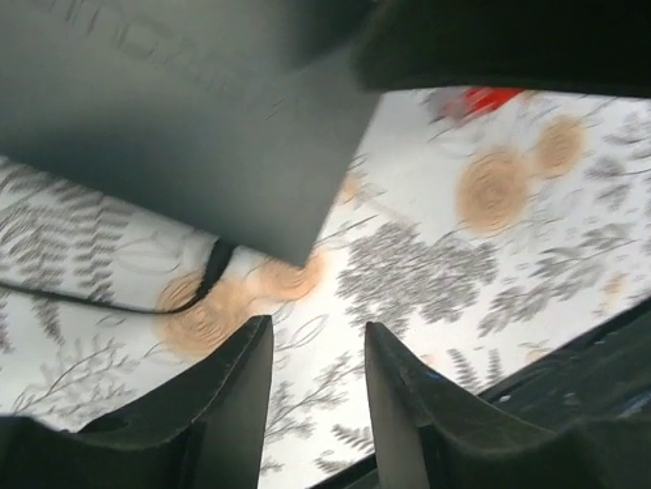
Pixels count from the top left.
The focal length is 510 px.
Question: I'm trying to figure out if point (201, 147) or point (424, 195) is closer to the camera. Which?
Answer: Point (201, 147)

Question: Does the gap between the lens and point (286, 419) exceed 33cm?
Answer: No

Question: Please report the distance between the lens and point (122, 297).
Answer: Approximately 19.9cm

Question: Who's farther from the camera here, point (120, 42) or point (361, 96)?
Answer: Point (361, 96)

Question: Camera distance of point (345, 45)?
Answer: Approximately 18.0cm

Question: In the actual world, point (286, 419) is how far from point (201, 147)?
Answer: Approximately 13.7cm

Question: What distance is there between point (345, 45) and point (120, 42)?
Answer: Approximately 7.3cm

